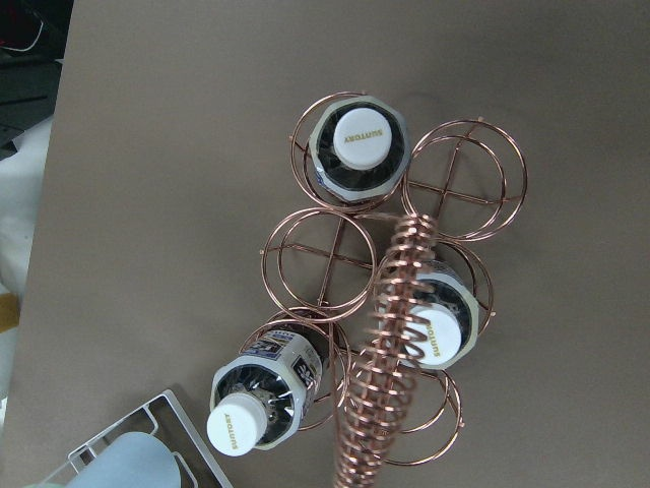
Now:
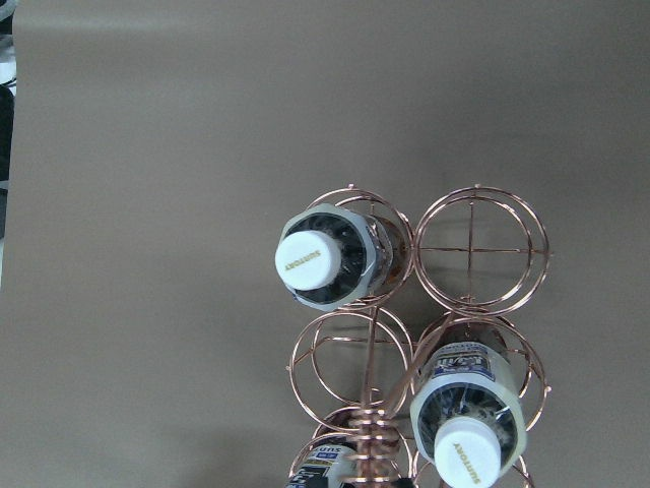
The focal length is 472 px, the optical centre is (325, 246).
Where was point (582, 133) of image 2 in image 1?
out of view
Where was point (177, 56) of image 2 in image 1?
out of view
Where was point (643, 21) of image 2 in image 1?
out of view
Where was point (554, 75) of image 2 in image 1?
out of view
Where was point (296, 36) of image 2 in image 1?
out of view
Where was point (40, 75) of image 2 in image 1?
out of view
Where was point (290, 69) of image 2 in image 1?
out of view
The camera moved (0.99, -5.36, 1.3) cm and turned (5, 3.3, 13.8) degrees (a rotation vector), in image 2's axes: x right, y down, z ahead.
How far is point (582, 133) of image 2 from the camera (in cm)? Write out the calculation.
Match in image 1: out of view, so can't triangulate
Depth by eye ~ 43.9 cm
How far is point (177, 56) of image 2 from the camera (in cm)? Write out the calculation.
Match in image 1: out of view, so can't triangulate
Depth by eye ~ 47.0 cm
